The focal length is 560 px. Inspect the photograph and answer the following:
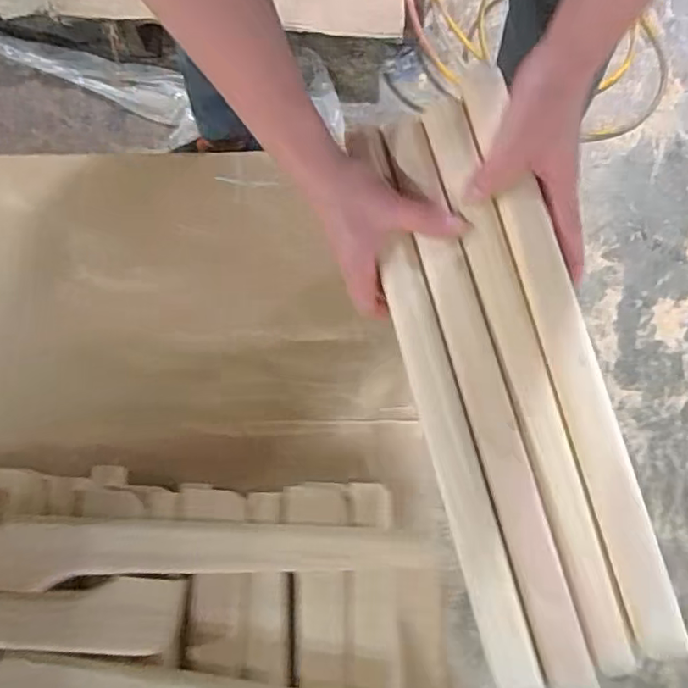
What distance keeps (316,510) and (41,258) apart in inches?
20.99

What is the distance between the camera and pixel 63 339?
75.5cm

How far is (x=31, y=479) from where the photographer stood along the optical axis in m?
0.588

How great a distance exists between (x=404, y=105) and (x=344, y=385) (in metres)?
0.580

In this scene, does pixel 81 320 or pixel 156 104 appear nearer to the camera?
pixel 81 320

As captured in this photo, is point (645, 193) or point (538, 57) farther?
point (645, 193)

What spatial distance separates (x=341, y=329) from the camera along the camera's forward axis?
75.3 centimetres

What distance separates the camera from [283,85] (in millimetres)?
370

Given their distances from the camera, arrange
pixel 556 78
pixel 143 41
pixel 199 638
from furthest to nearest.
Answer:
pixel 143 41, pixel 199 638, pixel 556 78

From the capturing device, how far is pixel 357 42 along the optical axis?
103.0 cm

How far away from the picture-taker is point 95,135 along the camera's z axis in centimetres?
97.1

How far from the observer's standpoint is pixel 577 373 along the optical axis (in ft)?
1.238

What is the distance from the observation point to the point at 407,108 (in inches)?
40.20

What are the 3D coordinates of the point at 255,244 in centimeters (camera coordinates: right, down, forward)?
(-12.6, -14.2, 78.9)

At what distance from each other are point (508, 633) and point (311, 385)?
0.421 metres

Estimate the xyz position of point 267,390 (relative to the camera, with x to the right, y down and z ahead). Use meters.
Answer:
(-0.102, 0.061, 0.740)

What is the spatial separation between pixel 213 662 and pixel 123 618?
94mm

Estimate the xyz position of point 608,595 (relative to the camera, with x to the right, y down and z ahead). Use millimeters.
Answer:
(179, 170, 379)

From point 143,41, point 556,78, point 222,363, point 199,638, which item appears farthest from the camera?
point 143,41

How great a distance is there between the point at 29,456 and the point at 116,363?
152 mm

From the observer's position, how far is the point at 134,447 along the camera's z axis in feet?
2.293

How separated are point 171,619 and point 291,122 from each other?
1.521ft

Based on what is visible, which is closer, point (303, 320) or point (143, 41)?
point (303, 320)
